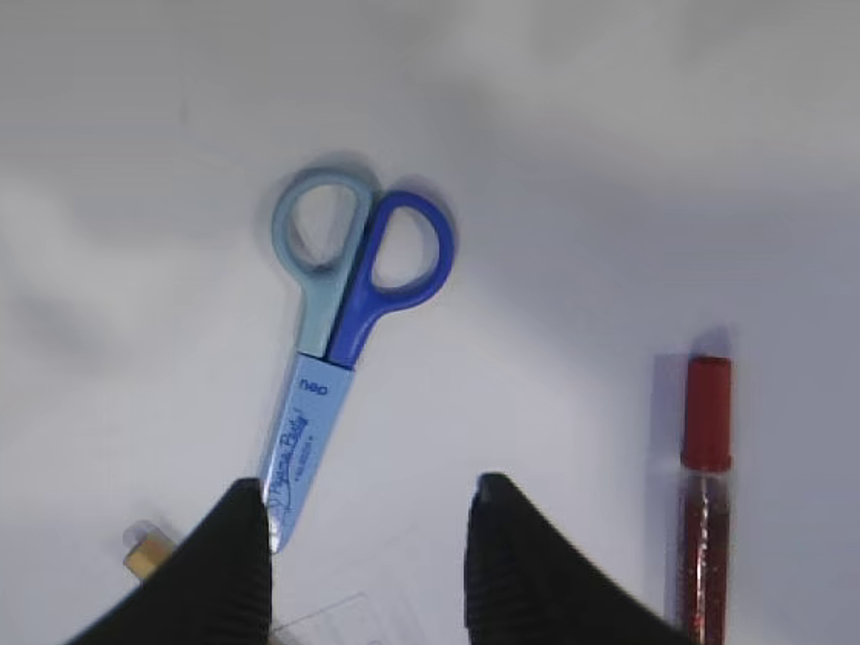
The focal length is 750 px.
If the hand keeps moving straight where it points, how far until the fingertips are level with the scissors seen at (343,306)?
In the pointing direction, the distance still to close between the jaws and the scissors seen at (343,306) is 10.4cm.

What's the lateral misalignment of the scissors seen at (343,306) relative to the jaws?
Measured sideways from the fingers, the position of the scissors seen at (343,306) is 0.4cm left.

